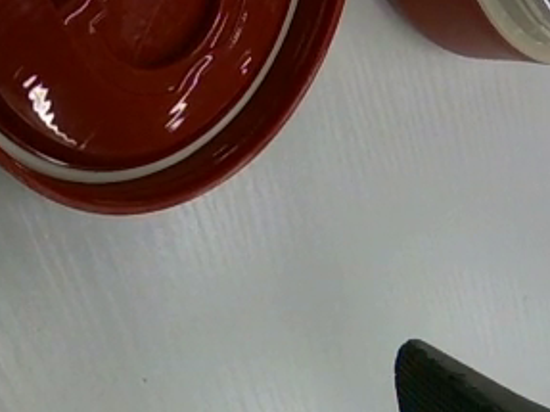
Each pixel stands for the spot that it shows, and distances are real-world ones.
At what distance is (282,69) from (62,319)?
9.0 cm

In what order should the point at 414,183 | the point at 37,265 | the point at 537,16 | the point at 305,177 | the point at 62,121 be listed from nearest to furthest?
the point at 62,121 < the point at 37,265 < the point at 537,16 < the point at 305,177 < the point at 414,183

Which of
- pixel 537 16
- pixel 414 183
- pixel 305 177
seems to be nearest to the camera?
pixel 537 16

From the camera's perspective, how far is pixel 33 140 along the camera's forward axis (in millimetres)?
163

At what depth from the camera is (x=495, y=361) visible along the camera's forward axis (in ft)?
1.044

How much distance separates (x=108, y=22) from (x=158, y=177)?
4.1cm

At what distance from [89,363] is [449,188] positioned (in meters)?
0.146

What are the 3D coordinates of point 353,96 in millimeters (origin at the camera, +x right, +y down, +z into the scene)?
(24, -34, 245)

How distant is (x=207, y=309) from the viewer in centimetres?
22.6

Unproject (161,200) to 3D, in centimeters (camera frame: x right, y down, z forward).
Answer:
(-2.9, -0.1, 18.8)

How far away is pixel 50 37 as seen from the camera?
16.0 cm

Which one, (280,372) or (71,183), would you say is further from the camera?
(280,372)

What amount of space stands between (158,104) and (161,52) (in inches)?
0.49

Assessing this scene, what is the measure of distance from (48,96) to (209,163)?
0.165 feet

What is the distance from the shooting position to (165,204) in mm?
189

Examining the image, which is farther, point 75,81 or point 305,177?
point 305,177

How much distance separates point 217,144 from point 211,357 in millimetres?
70

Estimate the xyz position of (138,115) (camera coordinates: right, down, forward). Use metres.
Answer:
(-0.034, -0.022, 0.183)

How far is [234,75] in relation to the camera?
7.87 inches

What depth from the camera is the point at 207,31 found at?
7.50 inches

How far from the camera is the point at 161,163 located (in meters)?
0.192

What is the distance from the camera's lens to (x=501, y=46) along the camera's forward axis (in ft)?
0.765

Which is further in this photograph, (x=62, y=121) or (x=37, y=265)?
(x=37, y=265)
